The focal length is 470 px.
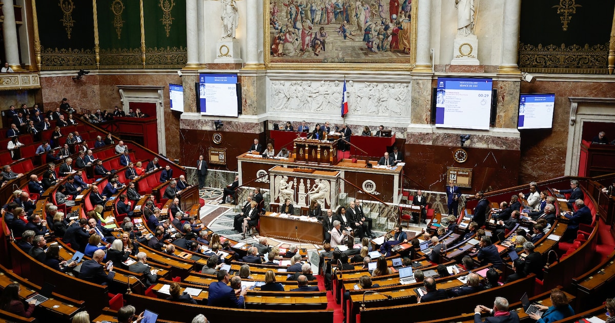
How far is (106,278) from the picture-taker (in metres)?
7.61

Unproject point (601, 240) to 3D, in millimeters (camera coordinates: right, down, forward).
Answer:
(6164, 1647, 9844)

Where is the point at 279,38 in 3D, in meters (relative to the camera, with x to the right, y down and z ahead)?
(-1.16, -4.99, 19.11)

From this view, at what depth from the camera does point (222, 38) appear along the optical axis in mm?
19234

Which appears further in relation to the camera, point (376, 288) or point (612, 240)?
point (612, 240)

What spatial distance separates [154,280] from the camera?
7922 mm

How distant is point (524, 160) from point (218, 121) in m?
11.7

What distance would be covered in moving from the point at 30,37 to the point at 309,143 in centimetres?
1293

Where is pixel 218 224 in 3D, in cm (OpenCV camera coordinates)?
(-286, 204, 1513)

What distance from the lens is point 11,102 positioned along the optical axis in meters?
18.9

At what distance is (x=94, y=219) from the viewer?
10.2 meters

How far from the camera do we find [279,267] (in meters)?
9.80

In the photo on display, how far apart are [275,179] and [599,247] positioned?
938 centimetres

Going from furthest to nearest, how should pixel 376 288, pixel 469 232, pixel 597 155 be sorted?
pixel 597 155, pixel 469 232, pixel 376 288

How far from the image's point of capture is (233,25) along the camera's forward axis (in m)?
19.1

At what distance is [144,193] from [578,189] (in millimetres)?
12862

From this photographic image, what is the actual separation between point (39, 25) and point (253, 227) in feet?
44.4

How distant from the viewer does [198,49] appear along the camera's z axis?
19.9 m

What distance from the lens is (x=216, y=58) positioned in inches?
776

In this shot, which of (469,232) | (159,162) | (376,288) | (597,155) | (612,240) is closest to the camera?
(376,288)

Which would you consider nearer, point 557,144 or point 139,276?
point 139,276

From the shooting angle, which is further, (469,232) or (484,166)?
(484,166)

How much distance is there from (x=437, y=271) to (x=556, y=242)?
99.8 inches
